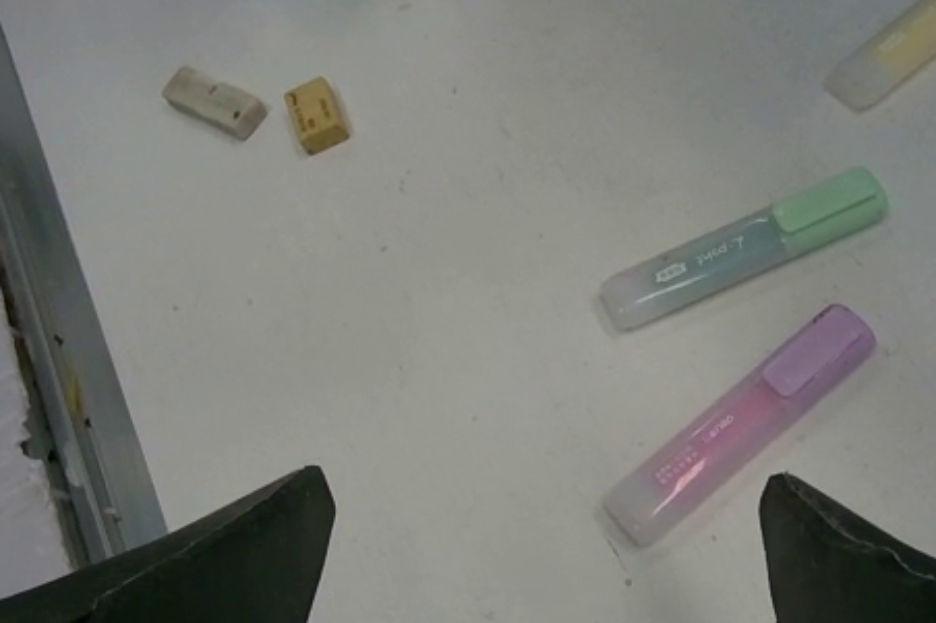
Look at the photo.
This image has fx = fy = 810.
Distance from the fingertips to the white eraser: 36.2 cm.
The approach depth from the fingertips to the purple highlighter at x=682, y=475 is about 8.7 cm.
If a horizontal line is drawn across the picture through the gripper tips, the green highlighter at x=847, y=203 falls above it.
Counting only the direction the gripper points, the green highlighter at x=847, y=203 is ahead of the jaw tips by 17.9 cm.
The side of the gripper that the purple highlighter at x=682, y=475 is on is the right.
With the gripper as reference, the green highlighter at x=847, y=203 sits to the right.
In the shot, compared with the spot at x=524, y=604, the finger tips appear higher.
